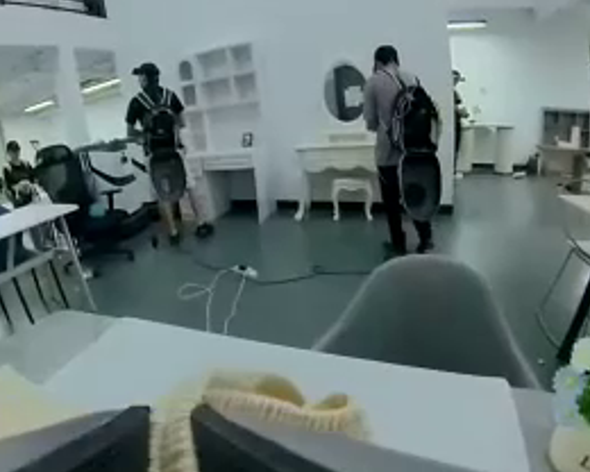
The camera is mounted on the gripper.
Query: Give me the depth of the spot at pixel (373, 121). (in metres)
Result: Estimated at 2.61 meters.
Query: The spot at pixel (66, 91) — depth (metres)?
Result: Close to 3.19 meters.
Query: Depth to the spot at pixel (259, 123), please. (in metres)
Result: About 3.62 meters.
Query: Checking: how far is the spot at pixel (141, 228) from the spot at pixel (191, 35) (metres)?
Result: I'd say 2.31 meters.
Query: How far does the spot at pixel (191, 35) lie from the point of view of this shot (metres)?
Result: Around 3.47 meters.
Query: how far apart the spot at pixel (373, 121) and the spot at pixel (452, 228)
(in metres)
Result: roughly 1.34 meters
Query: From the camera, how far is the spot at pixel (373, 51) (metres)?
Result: Its depth is about 3.24 meters.
